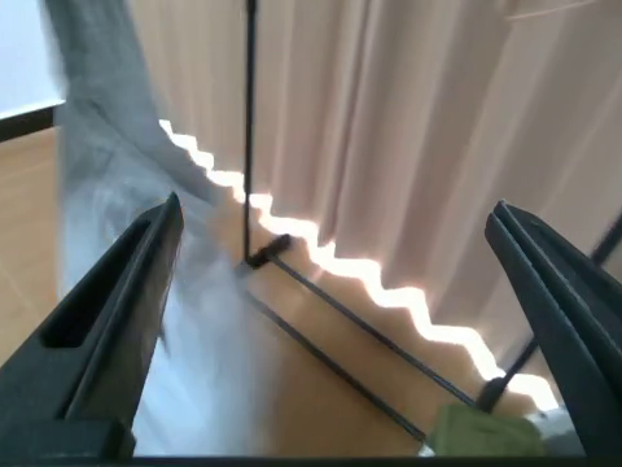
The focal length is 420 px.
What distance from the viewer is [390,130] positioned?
3.319 ft

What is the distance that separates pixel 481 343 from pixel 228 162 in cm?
99.5

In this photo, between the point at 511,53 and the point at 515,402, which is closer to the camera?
the point at 511,53

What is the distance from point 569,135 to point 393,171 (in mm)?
407

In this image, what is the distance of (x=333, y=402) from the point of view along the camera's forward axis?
1.004m

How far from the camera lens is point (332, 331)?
3.764 feet

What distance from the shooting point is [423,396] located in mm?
1024

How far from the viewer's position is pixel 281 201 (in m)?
1.413

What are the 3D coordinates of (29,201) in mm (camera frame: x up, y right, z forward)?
(110, -976, 1449)

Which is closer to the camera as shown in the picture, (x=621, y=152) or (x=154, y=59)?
(x=621, y=152)

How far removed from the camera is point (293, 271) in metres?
1.290

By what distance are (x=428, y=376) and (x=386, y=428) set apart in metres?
0.177

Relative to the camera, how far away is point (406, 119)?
98.1cm

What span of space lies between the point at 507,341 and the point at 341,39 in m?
0.856

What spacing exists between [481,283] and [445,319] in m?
0.157

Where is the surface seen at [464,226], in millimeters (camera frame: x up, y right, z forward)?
(17, 377, 1039)

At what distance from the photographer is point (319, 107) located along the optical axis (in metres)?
1.097

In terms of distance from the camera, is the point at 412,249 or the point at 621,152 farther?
the point at 412,249

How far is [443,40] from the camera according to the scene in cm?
82.7

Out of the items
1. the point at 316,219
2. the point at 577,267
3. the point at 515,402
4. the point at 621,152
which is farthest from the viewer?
the point at 316,219

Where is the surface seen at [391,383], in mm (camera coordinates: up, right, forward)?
(-371, 201, 1046)

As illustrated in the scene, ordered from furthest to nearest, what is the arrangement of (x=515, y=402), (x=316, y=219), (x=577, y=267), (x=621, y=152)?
(x=316, y=219), (x=515, y=402), (x=621, y=152), (x=577, y=267)

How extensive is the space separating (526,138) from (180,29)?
1.014 m
